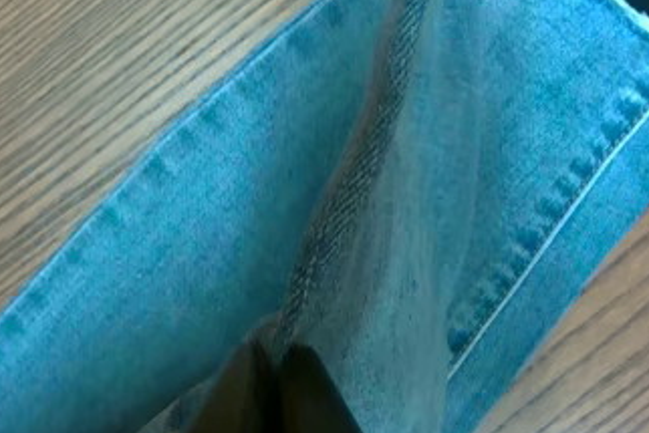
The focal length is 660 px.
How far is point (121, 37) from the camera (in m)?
0.252
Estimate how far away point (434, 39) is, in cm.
23.0
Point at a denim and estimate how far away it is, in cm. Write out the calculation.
Position in the image: (470, 214)
Endpoints: (159, 141), (481, 419)
Apparent size = √((481 - 159)² + (419 - 141)²) = 425 px
Real size ≈ 15.9 cm
Distance from the camera = focal length · real size / apparent size = 660 · 15.9 / 425 = 24.7 cm
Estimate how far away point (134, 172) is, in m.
0.251
